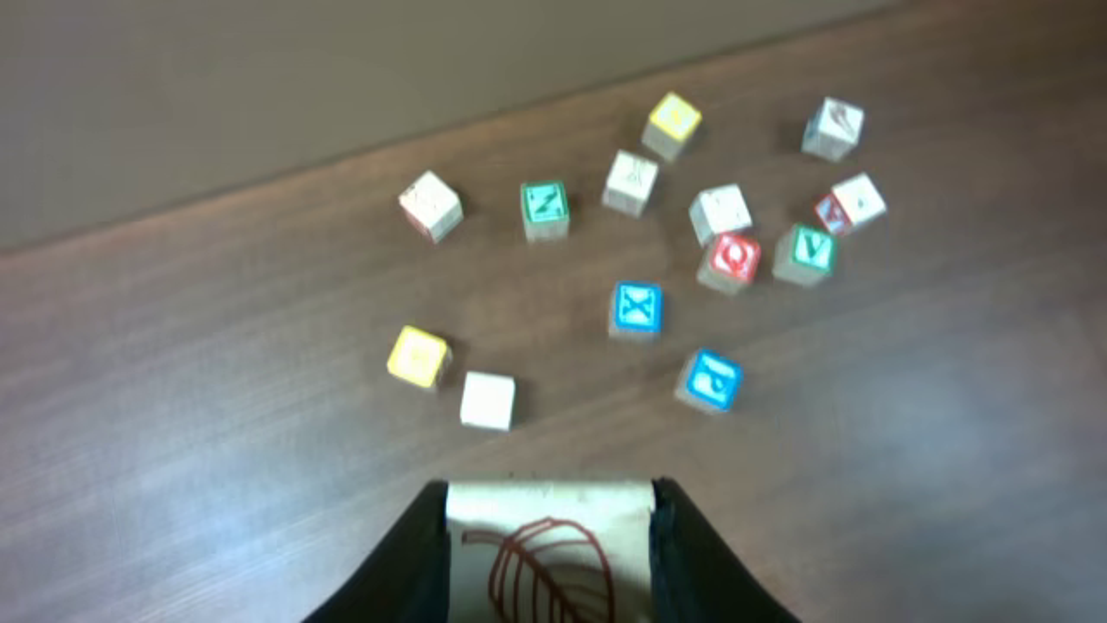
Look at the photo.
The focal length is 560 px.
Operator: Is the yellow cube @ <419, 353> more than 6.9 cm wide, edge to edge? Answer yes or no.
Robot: no
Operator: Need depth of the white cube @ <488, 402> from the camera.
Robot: 35.1 cm
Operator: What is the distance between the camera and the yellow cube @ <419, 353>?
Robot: 35.6 cm
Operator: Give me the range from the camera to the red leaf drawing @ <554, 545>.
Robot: 7.7 cm
